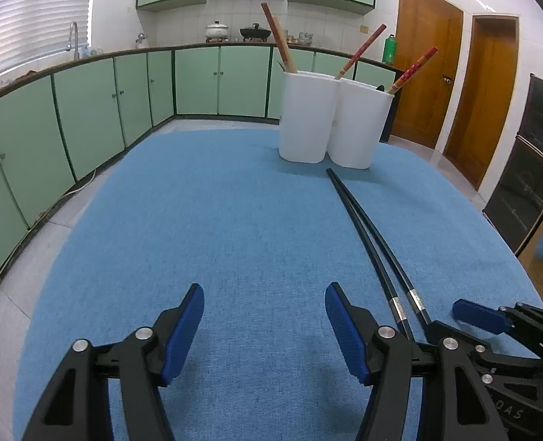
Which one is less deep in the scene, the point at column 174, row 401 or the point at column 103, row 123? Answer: Pretty sure it's the point at column 174, row 401.
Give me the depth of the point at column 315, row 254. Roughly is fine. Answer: 191 millimeters.
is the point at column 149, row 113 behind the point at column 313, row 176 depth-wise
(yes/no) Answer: Yes
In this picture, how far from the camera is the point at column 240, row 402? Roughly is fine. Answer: 99 millimeters or so.
